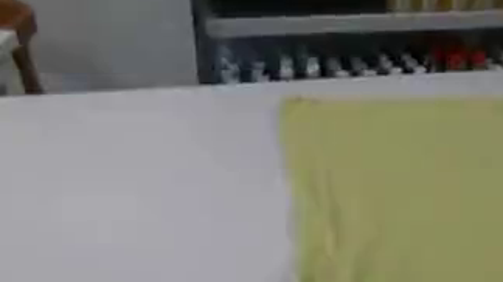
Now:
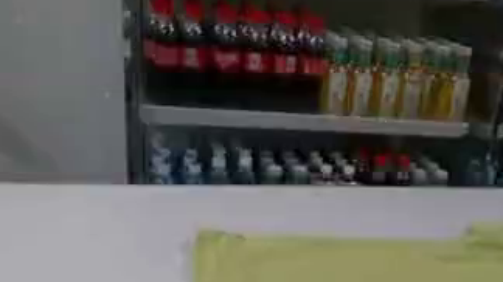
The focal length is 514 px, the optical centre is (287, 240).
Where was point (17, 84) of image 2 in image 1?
[89, 12]
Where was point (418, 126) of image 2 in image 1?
[495, 16]
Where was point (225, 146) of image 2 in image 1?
[292, 55]
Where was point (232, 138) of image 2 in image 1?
[298, 47]
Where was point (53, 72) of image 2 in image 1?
out of view
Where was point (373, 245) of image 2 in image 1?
[441, 124]
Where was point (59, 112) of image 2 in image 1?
[130, 37]
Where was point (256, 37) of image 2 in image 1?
out of view
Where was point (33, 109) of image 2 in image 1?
[106, 36]
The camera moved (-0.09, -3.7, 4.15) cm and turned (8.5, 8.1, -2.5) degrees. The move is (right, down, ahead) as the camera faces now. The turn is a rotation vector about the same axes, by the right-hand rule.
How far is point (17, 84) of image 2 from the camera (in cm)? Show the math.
Same point in image 1: (89, 12)
Lens distortion: small
Without the rotation = (89, 12) rotated by (-8.5, -8.1, 2.5) degrees = (23, 77)
Shift in y = 77 − 84 = -7 px, too small to triangulate
Depth by eye ≈ 165.9 cm
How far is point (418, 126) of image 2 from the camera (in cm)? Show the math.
Same point in image 1: (495, 16)
Lens distortion: small
Without the rotation = (495, 16) rotated by (-8.5, -8.1, 2.5) degrees = (414, 116)
Shift in y = 116 − 126 = -10 px
Pixels from centre = 116 − 240 = -124 px
Depth = (focal length × move down − pixels from centre × move ahead) ÷ shift = (514 × (-3.7) − (-124) × 4.15) ÷ (-10) = (-1901.8 − (-514.6)) ÷ (-10) = -1387.2 ÷ (-10) = 138.7 cm
